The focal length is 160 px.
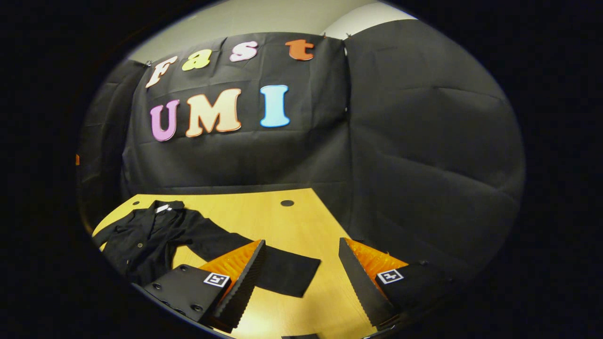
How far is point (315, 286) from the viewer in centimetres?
22.3

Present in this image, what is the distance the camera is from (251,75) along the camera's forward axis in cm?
71.5

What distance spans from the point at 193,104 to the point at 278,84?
1.810 feet

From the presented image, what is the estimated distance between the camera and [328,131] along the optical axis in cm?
89.6

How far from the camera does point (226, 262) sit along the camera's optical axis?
9.5 centimetres

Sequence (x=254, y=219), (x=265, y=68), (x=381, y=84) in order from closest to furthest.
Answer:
(x=254, y=219), (x=381, y=84), (x=265, y=68)

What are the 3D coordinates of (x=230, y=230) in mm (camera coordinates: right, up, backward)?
(-186, -147, -386)

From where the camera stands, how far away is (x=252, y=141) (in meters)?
0.831

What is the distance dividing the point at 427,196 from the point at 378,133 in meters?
0.424

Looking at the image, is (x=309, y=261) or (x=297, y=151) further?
(x=297, y=151)

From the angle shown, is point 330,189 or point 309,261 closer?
point 309,261

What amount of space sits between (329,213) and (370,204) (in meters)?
0.459

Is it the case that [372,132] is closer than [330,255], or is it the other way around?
[330,255]

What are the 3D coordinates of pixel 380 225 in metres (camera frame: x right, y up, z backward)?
(0.455, -0.259, -0.735)

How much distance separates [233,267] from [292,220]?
0.376 m

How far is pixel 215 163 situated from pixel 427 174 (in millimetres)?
1073

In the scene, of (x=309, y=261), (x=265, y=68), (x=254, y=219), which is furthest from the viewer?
(x=265, y=68)

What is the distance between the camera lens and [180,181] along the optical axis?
2.635 feet

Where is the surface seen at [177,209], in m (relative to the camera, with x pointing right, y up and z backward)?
(-0.456, -0.111, -0.449)

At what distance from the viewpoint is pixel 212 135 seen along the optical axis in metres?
0.783

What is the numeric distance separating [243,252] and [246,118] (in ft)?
2.882

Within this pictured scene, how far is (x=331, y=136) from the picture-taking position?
91.2 cm

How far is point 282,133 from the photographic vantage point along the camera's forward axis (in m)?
0.848
